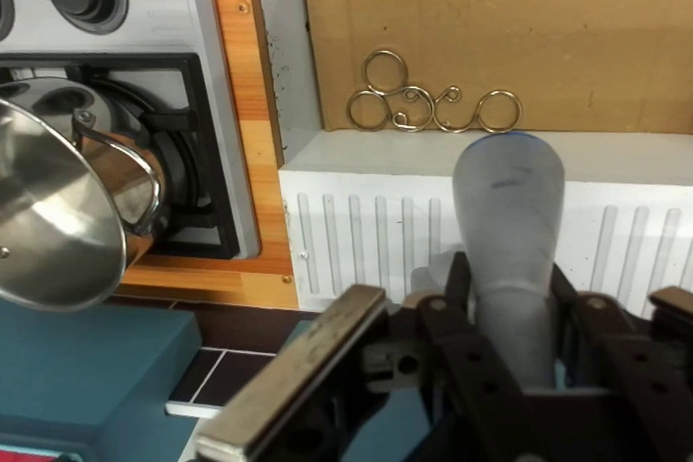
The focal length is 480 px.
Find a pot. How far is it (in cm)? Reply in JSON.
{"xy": [80, 213], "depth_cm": 30.3}
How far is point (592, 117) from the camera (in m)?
0.386
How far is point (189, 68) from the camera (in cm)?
28.4
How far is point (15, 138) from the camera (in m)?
0.282
